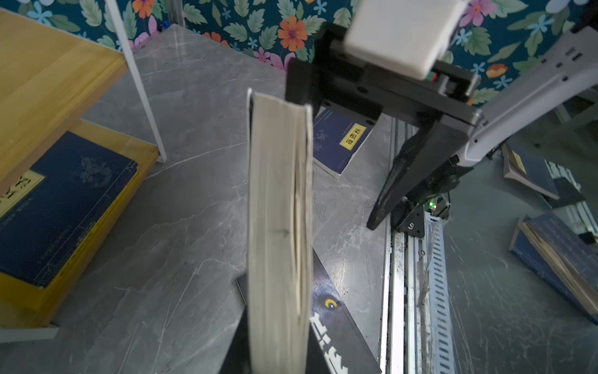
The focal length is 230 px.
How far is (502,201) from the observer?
650 millimetres

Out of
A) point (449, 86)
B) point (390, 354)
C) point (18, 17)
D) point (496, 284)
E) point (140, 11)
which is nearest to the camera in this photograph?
point (449, 86)

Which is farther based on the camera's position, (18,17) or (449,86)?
(18,17)

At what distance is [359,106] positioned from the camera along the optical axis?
193 mm

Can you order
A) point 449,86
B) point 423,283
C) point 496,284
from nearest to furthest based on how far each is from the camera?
point 449,86, point 423,283, point 496,284

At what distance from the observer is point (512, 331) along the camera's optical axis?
0.473 meters

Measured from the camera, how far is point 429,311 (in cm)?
44.3

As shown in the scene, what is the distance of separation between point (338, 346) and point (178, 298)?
0.252m

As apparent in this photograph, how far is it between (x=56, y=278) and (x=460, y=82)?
45.1 cm

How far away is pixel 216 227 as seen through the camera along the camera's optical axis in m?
0.402

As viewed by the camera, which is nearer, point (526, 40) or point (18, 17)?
point (18, 17)

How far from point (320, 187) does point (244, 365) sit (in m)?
0.453

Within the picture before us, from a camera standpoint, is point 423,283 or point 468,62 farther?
point 468,62

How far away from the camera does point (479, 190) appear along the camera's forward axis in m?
0.647

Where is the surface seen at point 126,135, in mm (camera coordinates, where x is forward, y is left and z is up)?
(395, 319, 90)

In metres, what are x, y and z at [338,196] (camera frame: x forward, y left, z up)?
(0.514, -0.082, -0.020)

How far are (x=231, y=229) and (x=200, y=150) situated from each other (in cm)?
17.7

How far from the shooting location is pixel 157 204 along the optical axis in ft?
1.279

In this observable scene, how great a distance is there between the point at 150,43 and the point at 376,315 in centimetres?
79.3

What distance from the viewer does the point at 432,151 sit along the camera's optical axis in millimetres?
144

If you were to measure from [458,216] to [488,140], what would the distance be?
0.803 ft

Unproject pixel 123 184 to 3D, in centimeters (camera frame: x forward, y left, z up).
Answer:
(33.4, 27.4, 0.4)

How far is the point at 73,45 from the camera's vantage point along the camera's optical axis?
244mm
